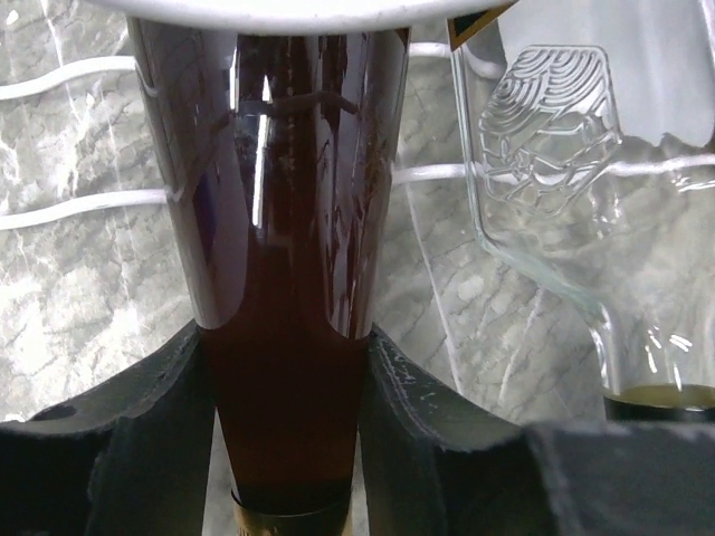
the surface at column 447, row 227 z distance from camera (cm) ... 17
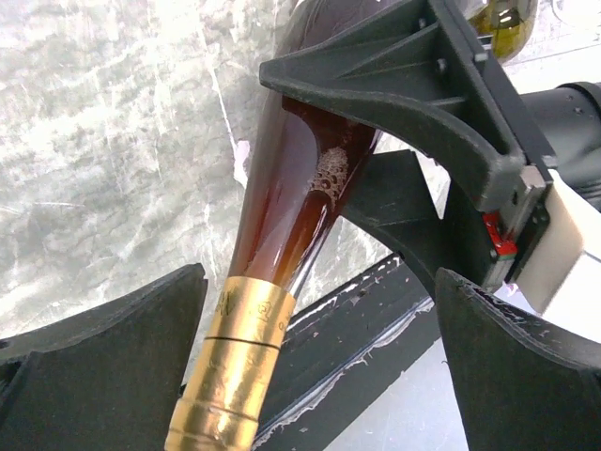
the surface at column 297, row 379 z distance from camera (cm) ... 31
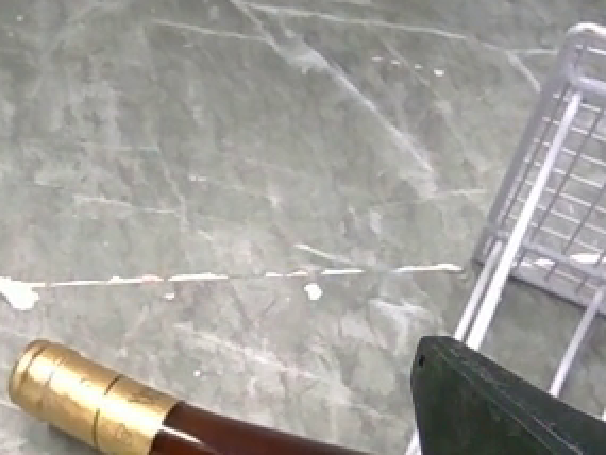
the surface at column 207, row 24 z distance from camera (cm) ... 46
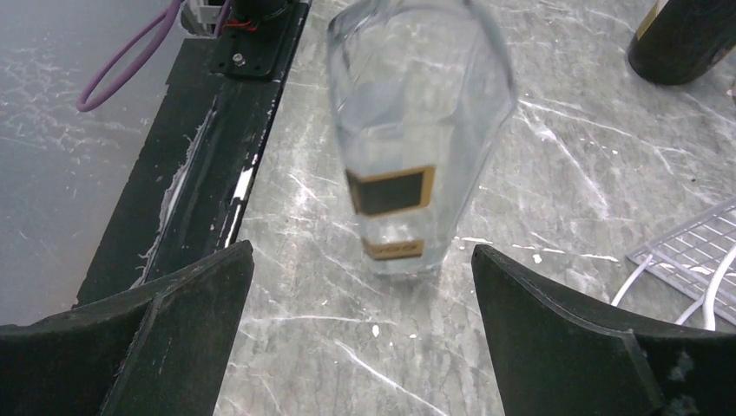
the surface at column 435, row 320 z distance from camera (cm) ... 29
